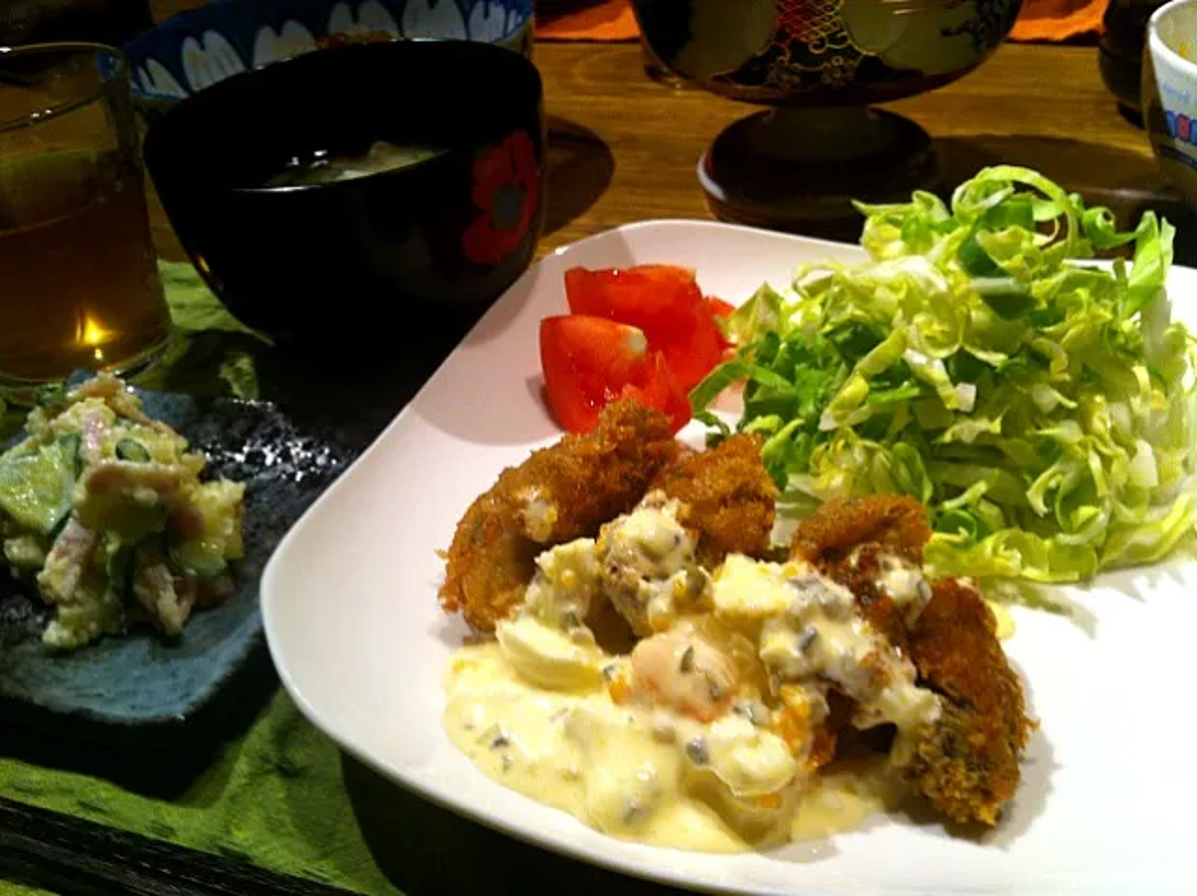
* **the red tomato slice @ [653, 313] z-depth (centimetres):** 49.9
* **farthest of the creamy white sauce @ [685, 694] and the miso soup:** miso soup
